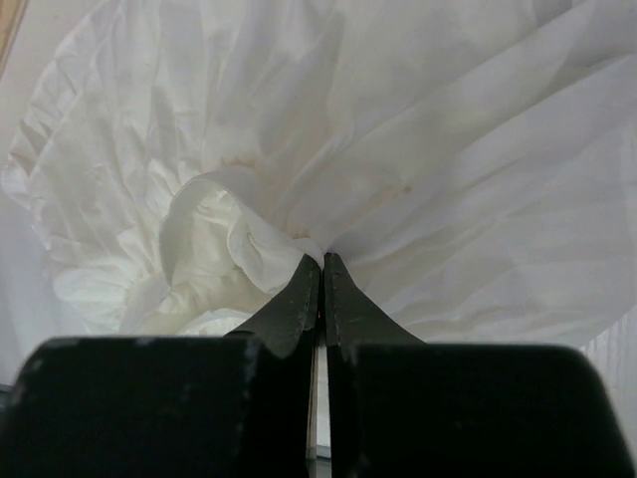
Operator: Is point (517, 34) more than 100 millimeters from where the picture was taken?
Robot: Yep
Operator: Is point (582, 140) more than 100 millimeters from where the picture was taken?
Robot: Yep
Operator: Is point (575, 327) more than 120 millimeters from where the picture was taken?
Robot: Yep
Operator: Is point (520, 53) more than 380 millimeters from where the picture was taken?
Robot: Nope
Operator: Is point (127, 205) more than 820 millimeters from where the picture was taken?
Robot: Nope
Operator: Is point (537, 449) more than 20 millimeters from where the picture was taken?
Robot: Yep
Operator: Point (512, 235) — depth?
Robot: 226 millimeters
